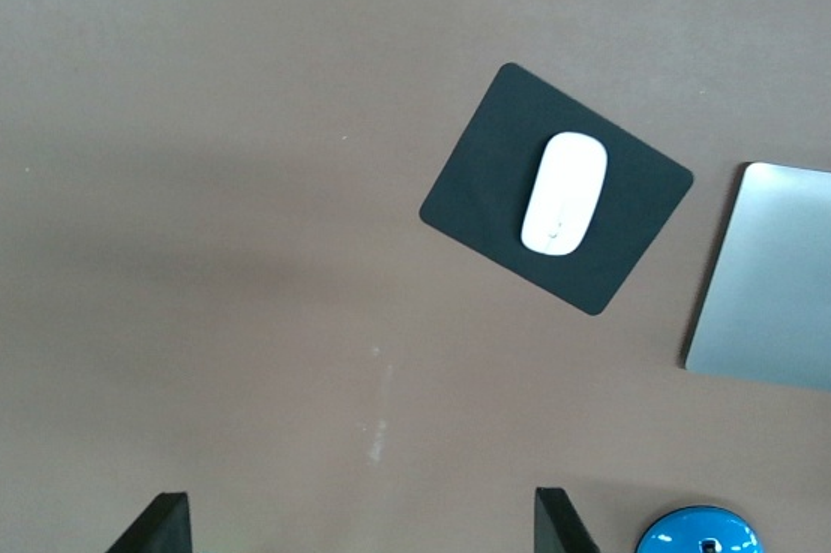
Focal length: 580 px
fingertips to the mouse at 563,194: 16.6 in
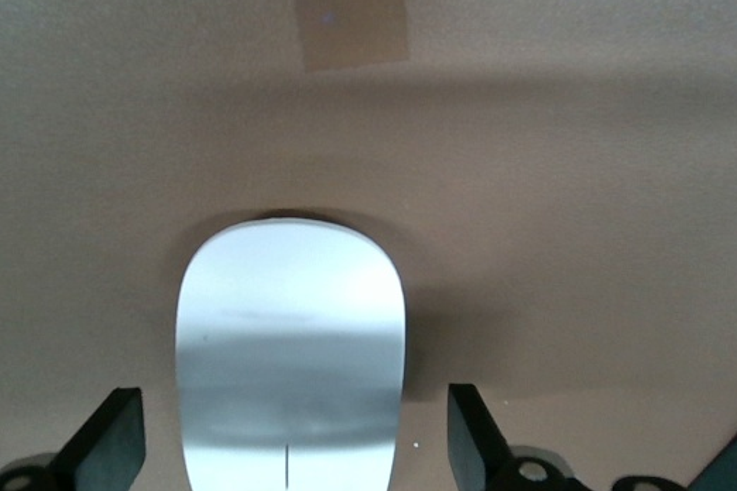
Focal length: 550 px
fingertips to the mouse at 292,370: 0.9 in
